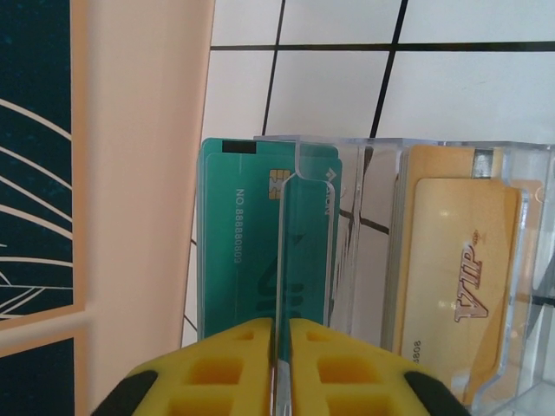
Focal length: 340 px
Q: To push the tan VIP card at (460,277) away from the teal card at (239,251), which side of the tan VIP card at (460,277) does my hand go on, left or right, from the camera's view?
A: Left.
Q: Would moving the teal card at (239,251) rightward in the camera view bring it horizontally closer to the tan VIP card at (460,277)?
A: Yes.
